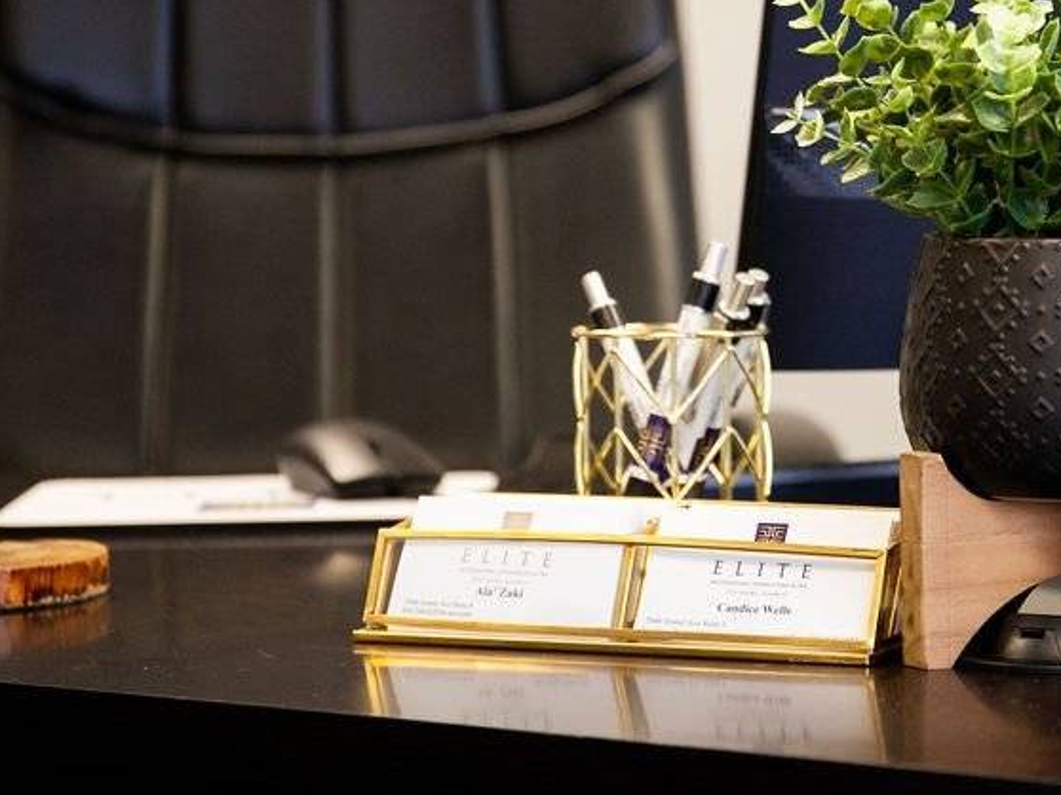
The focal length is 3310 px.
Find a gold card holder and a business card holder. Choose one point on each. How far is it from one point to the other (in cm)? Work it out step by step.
Gold card holder: at (624, 601), depth ≈ 127.0 cm
Business card holder: at (628, 600), depth ≈ 127.1 cm
Difference across the image ≈ 0.2 cm
Depth difference = 127.1 - 127.0 = 0.1 cm
Distance = √(difference across the image² + depth difference²) = √(0.2² + 0.1²) = 0.2 cm
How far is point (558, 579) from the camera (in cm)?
128.2
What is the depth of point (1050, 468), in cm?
123.9
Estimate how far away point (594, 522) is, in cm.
130.4
